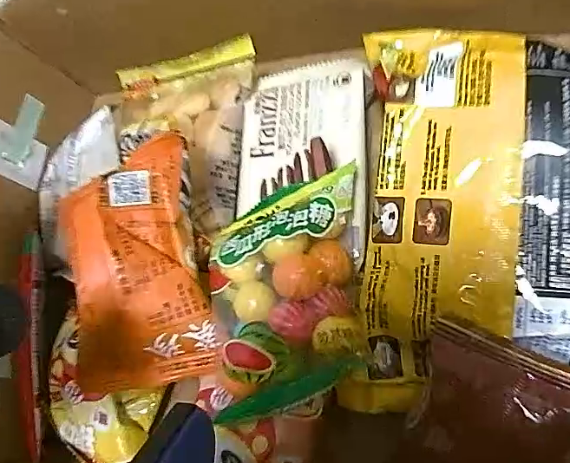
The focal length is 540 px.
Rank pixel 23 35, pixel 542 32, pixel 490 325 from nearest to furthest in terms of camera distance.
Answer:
pixel 490 325
pixel 542 32
pixel 23 35

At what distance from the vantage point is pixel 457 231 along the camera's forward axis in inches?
7.27

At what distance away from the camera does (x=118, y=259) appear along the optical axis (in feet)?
0.706

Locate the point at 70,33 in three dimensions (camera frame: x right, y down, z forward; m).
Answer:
(-0.130, -0.113, 0.280)

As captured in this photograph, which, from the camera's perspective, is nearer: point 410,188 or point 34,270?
point 410,188

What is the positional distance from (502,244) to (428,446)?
0.262ft

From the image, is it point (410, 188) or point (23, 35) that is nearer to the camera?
point (410, 188)

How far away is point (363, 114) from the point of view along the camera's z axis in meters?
0.232

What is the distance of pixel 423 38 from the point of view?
0.219m

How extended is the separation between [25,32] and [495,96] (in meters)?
0.264

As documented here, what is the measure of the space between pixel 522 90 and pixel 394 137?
0.176 feet

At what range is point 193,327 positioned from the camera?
21.7 centimetres

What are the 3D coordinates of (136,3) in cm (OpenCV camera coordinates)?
(-8.3, -11.7, 25.4)

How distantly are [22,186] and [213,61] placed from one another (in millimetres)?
144

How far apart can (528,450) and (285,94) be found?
0.188 metres

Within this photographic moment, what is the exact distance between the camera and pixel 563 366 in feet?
0.536

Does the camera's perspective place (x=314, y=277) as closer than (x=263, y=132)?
Yes

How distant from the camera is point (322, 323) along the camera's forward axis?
189 millimetres

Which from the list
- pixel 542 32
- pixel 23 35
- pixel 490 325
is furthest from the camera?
pixel 23 35

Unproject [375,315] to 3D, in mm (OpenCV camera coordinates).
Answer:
(33, 31, 196)

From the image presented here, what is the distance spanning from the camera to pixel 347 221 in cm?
20.9

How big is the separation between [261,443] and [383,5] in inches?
7.88

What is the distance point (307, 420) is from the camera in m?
0.194
